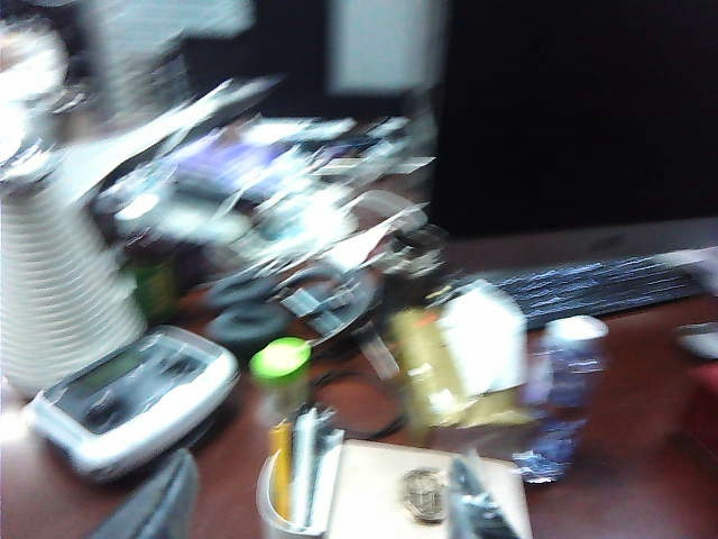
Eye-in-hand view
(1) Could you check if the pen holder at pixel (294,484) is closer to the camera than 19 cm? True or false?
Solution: false
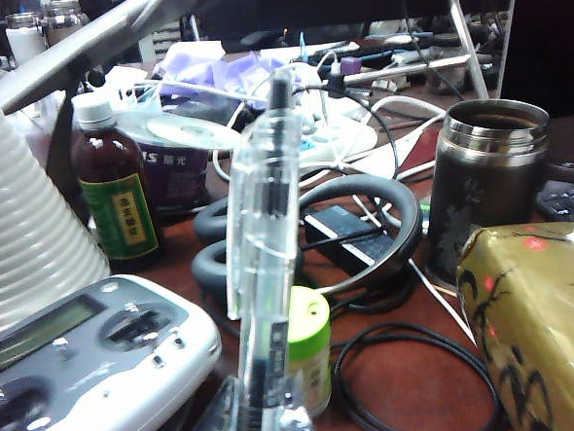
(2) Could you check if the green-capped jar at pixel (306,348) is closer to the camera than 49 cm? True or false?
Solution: true
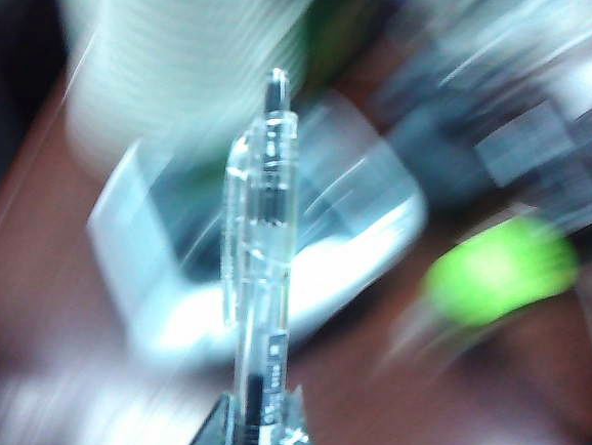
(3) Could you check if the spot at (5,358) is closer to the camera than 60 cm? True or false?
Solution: true
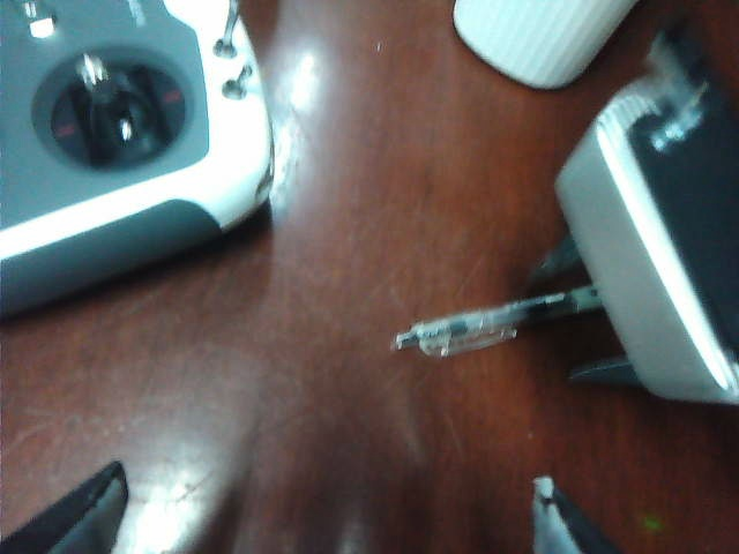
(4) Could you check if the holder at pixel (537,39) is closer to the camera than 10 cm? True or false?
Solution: false
